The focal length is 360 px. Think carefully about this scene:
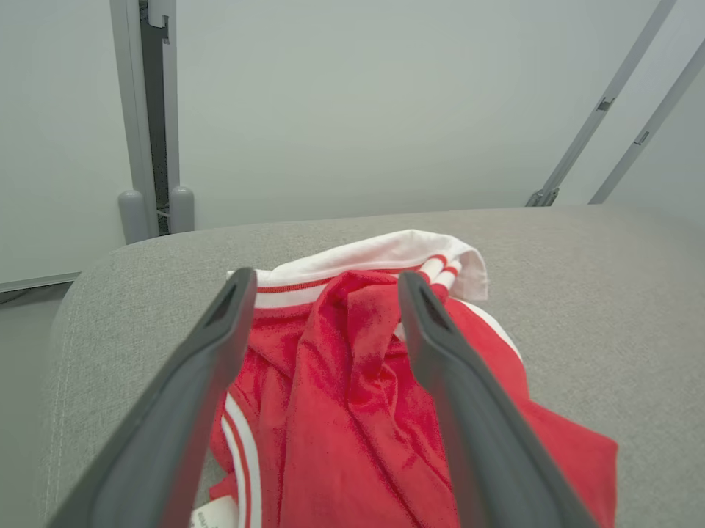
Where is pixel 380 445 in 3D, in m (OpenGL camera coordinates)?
(0.011, -0.073, -0.144)

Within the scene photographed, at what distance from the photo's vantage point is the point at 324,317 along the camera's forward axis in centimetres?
18.2

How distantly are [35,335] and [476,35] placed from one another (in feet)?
3.350

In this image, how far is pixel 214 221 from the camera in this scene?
719 mm

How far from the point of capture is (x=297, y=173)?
73.8 centimetres

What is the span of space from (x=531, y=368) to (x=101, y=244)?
0.696 m

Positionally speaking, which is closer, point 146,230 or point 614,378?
point 614,378

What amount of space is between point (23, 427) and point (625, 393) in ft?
2.545

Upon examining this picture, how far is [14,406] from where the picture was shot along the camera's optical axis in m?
0.510

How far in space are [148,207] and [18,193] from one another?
187 mm

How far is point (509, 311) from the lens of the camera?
0.375 meters

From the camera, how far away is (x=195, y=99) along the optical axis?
0.545 meters

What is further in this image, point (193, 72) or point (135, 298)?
point (193, 72)

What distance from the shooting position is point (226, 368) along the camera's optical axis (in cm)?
7.7

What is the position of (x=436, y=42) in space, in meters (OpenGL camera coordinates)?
(0.159, 0.424, -0.684)

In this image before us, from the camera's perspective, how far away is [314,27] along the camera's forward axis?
1.832 ft

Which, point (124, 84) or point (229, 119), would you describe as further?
point (229, 119)

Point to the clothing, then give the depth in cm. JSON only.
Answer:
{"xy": [362, 396], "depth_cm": 15.5}
